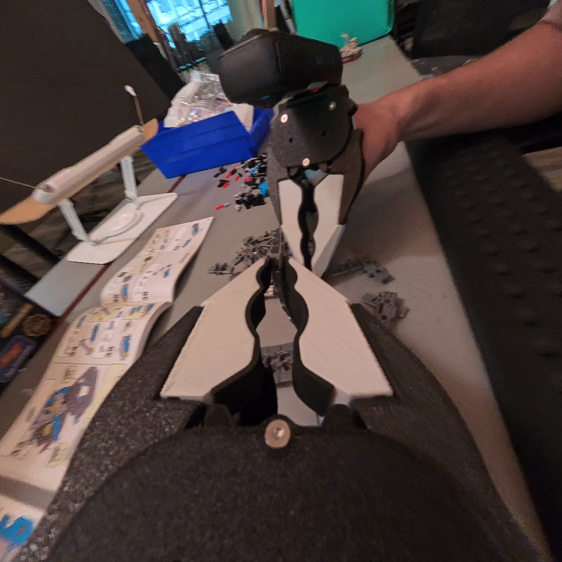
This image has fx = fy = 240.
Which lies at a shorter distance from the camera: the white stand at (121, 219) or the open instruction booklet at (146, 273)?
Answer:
The open instruction booklet
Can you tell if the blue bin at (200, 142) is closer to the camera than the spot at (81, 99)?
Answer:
No
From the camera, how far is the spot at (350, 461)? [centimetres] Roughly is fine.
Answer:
5 cm
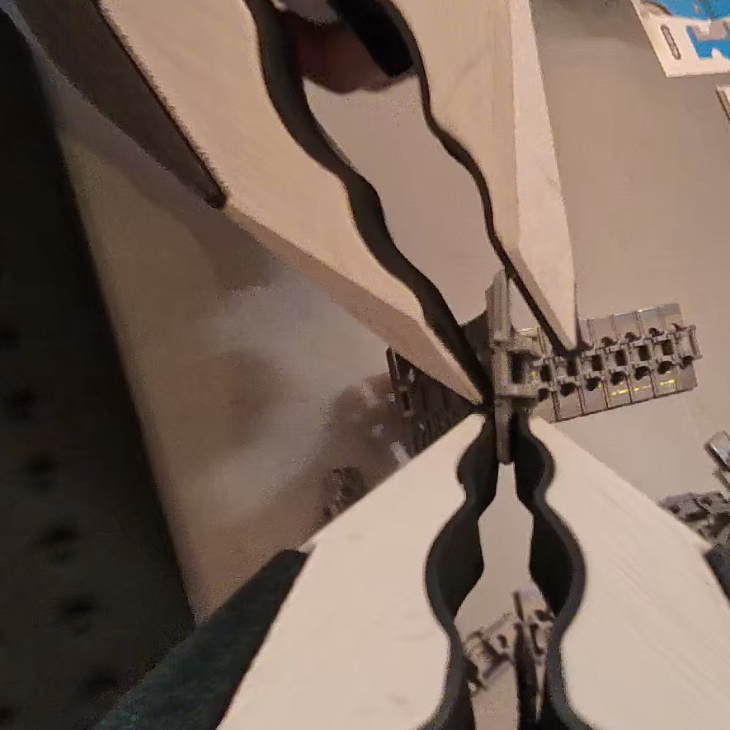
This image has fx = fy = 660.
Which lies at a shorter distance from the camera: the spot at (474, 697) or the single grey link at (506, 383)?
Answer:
The single grey link at (506, 383)
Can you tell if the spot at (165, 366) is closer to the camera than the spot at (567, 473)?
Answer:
No
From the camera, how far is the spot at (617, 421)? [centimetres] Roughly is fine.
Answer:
26 cm
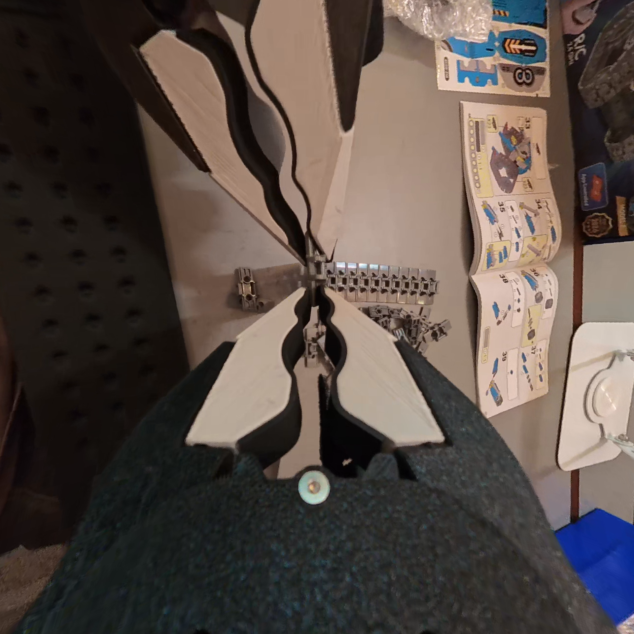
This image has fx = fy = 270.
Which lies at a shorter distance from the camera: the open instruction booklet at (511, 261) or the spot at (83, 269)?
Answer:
The spot at (83, 269)
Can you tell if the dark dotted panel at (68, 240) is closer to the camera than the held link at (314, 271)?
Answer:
No
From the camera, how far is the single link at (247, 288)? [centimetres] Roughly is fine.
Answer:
23 cm
